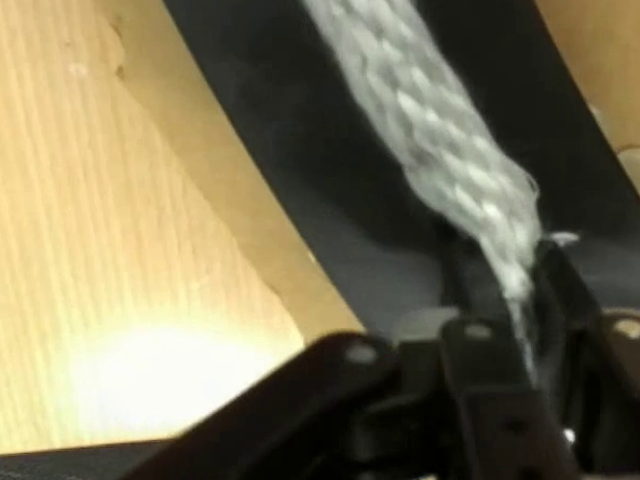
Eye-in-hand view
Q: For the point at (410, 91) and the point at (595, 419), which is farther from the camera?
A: point at (410, 91)
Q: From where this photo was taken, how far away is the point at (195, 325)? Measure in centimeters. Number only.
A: 24.8
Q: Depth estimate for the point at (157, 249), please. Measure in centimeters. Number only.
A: 24.1
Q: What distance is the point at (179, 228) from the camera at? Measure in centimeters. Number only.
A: 23.9
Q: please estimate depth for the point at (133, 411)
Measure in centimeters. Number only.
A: 25.7
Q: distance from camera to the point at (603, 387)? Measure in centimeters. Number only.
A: 12.1
